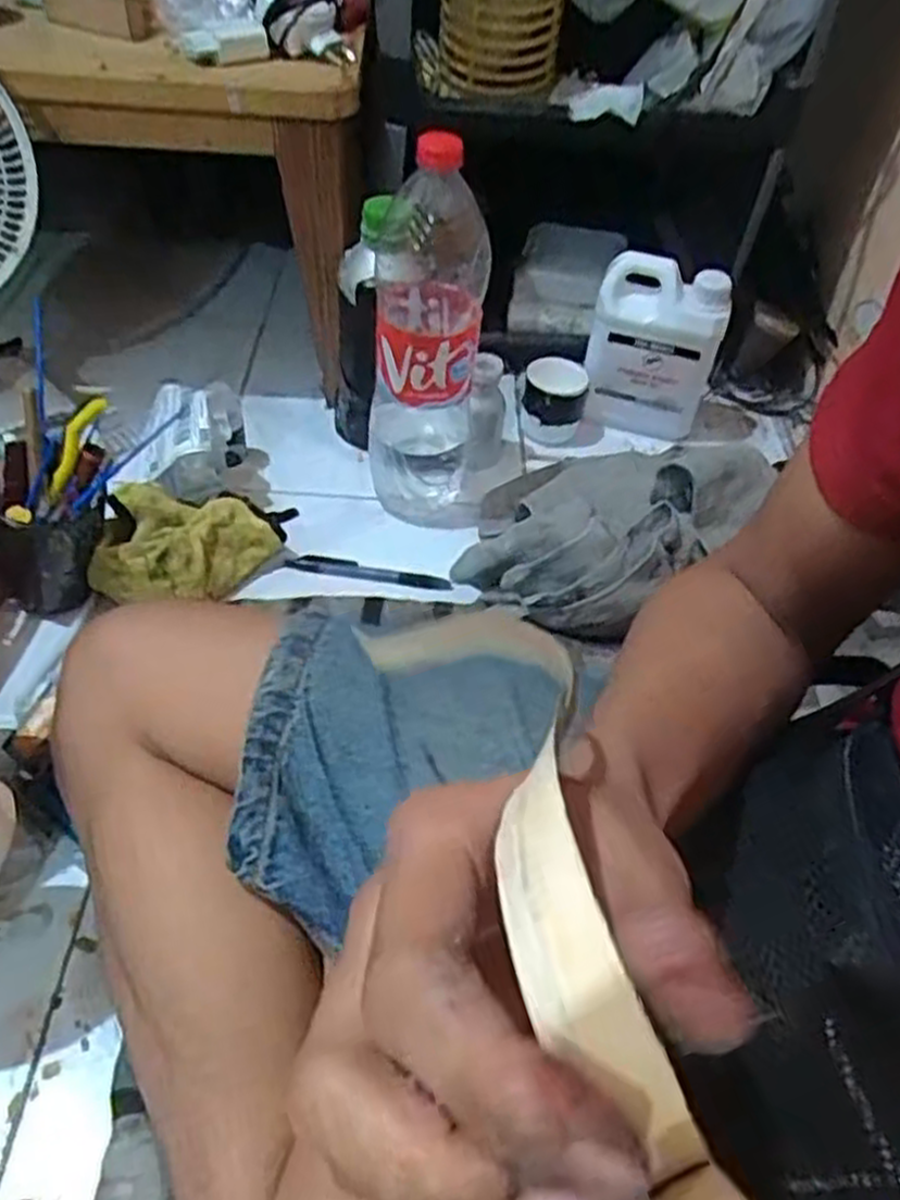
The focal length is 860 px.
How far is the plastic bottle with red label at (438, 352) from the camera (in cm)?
71.3
